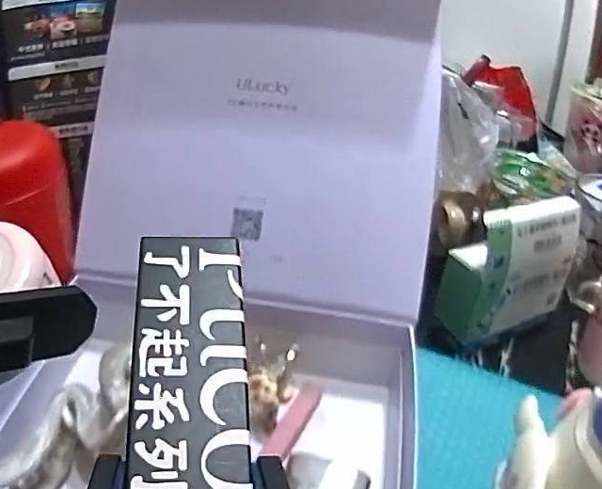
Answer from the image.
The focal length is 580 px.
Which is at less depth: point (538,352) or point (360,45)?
point (360,45)
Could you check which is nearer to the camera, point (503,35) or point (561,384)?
point (561,384)
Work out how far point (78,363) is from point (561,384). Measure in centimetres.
35.8 centimeters
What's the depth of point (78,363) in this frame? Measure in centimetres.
36.1 centimeters
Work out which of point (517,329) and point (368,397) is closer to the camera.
point (368,397)
